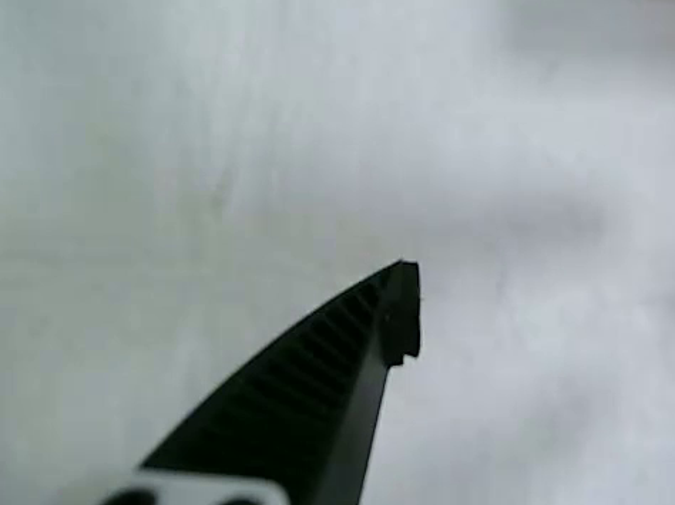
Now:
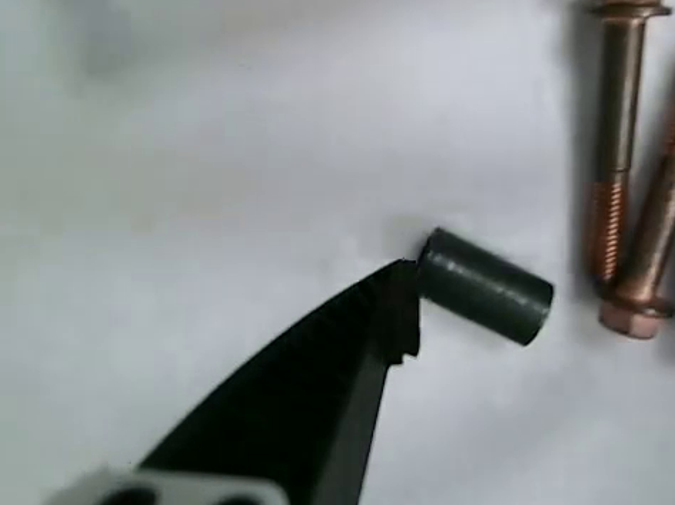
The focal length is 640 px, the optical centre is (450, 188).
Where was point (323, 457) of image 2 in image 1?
on the gripper
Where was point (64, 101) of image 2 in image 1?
[468, 68]
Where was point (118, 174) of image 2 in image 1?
[493, 151]
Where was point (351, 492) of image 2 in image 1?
on the gripper
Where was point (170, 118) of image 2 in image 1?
[563, 113]
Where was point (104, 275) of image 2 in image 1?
[438, 246]
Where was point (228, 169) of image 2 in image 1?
[604, 179]
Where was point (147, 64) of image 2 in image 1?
[560, 58]
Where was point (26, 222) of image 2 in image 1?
[381, 170]
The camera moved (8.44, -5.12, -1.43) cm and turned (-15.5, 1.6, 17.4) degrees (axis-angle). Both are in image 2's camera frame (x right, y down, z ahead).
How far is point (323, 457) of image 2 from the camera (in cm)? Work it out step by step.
Same point in image 1: it moves with the camera, so can't triangulate
Depth ≈ 8.4 cm
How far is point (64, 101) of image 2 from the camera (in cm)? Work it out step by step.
Same point in image 1: (468, 68)
Lens distortion: small
Corrected for the turn = (468, 68) rotated by (15.5, -1.6, -17.4) degrees = (383, -120)
Shift in x = 383 − 64 = 319 px
Pixels from centre = 383 − 450 = -67 px
Depth = (focal length × move right − pixels from centre × move ahead) / shift = (640 × 8.44 − (-67) × (-1.43)) / 319 = (5401.6 − 95.81) / 319 = 5305.79 / 319 = 16.6 cm
